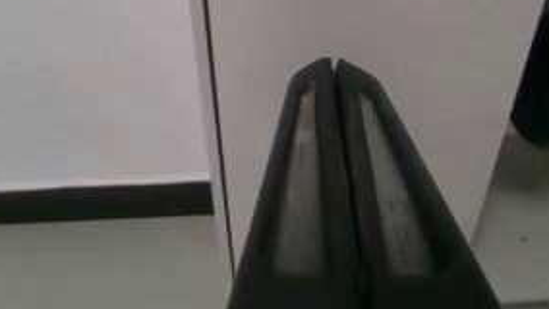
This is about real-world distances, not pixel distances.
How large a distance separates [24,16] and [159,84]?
0.16m

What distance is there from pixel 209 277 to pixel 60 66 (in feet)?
1.04

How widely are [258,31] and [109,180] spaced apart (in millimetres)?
509

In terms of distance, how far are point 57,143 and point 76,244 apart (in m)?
0.15

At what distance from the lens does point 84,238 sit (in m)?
0.86

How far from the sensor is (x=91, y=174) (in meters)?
0.83

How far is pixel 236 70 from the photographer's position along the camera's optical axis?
405 millimetres

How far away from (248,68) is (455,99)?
0.496 ft

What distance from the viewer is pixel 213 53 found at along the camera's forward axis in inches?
15.46

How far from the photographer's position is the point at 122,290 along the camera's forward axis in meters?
0.81

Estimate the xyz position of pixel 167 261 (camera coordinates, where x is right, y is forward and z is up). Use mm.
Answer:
(-138, 834, -138)

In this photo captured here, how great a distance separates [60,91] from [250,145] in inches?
14.40

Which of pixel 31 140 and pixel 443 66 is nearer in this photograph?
pixel 443 66

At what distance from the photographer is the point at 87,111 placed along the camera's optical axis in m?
0.75

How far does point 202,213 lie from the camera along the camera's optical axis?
2.878 ft

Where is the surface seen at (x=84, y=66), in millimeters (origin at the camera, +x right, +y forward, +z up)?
(-213, 707, 99)

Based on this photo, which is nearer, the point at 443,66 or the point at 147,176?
the point at 443,66

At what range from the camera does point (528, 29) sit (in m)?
0.41

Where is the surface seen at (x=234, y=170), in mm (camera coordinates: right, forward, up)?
(-29, 471, -12)

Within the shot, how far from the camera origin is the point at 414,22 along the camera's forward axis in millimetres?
394
